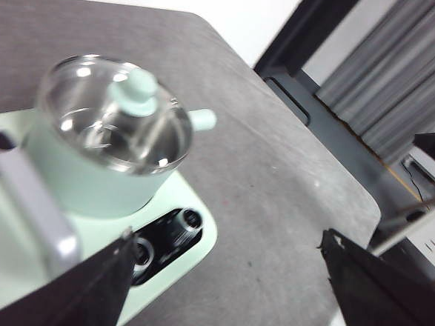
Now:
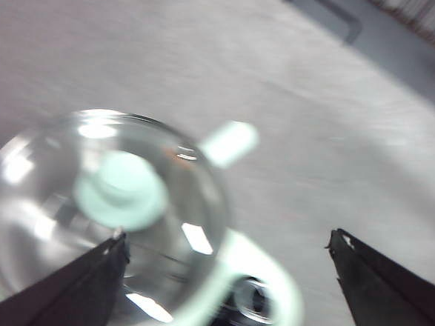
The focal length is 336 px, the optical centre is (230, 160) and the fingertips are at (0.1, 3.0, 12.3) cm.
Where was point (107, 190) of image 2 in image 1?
[128, 86]
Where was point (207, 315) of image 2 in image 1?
[150, 217]
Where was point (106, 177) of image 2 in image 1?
[129, 81]
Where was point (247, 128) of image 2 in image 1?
[213, 116]
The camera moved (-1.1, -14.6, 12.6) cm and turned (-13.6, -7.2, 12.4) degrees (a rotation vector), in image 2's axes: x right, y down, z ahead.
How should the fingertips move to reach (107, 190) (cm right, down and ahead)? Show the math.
In image 1: (128, 86)
Lens distortion: small
Without the rotation = (128, 86) rotated by (13.6, 7.2, -12.4) degrees = (144, 22)
Parallax in y = 22 - 190 = -168 px
Pixels from centre = 22 - 160 = -138 px
Depth = (focal length * move down - pixels from centre * move ahead) / parallax = (336 * (-14.6) - (-138) * 12.6) / (-168) = (-4905.6 - (-1738.8)) / (-168) = -3166.8 / (-168) = 18.9 cm
Right of the camera = (x - centre x) * depth / focal length = (107 - 230) * 18.9 / 336 = -6.9 cm
Down from the camera = (y - centre y) * depth / focal length = (190 - 160) * 18.9 / 336 = 1.7 cm
From the fingertips = (right, down, depth) - fingertips = (-6.9, 1.7, 18.9) - (0.1, 3.0, 12.3) = (-7.0, -1.3, 6.6) cm
Would the fingertips close on that exact spot? no
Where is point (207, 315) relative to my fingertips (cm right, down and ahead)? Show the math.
In image 1: (150, 217)
Lens distortion: small
Without the rotation = (150, 217) rotated by (13.6, 7.2, -12.4) degrees = (199, 148)
Parallax in y = 148 - 315 = -167 px
Pixels from centre = 148 - 160 = -12 px
Depth = (focal length * move down - pixels from centre * move ahead) / parallax = (336 * (-14.6) - (-12) * 12.6) / (-167) = (-4905.6 - (-151.2)) / (-167) = -4754.4 / (-167) = 28.5 cm
Right of the camera = (x - centre x) * depth / focal length = (207 - 230) * 28.5 / 336 = -2.0 cm
Down from the camera = (y - centre y) * depth / focal length = (315 - 160) * 28.5 / 336 = 13.1 cm
From the fingertips = (right, down, depth) - fingertips = (-2.0, 13.1, 28.5) - (0.1, 3.0, 12.3) = (-2.1, 10.1, 16.2) cm
Would the fingertips close on that exact spot? no
